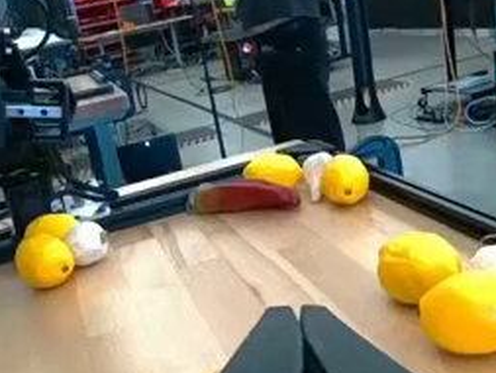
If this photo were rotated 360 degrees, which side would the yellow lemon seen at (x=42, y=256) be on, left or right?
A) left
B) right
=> A
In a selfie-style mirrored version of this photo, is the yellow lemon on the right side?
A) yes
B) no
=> A
